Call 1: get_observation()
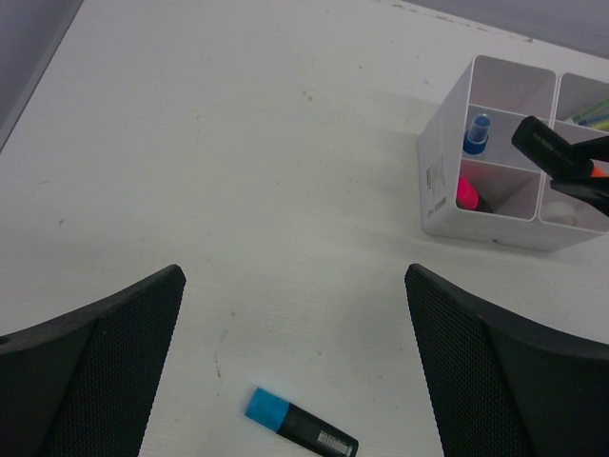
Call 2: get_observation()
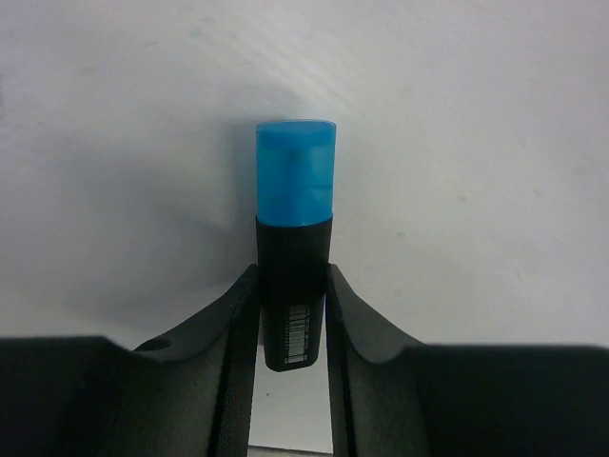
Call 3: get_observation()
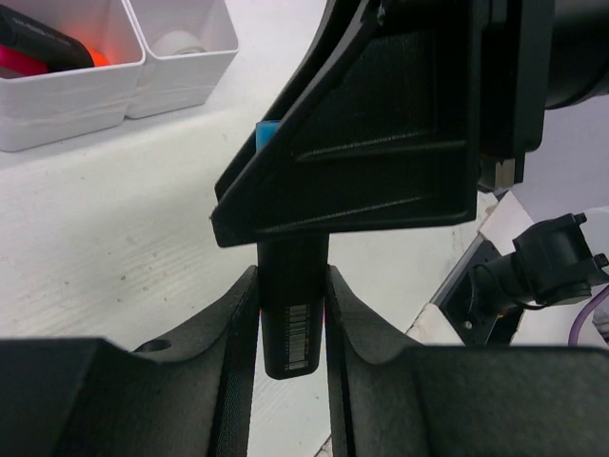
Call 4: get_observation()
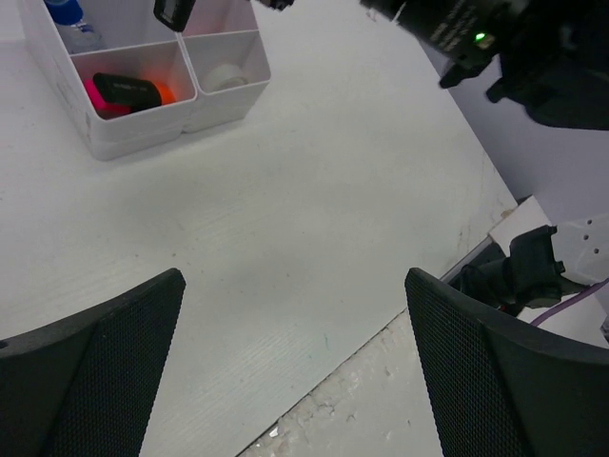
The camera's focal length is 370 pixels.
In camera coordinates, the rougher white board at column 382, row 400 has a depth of 41 cm.
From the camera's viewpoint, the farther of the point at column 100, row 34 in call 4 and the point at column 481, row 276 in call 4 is the point at column 481, row 276 in call 4.
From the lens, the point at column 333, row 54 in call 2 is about 13 cm away.
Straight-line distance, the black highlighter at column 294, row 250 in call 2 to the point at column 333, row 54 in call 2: 7 cm.
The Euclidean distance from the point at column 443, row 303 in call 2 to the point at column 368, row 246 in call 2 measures 6 cm.
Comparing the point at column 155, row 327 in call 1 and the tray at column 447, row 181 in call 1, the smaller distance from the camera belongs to the point at column 155, row 327 in call 1.
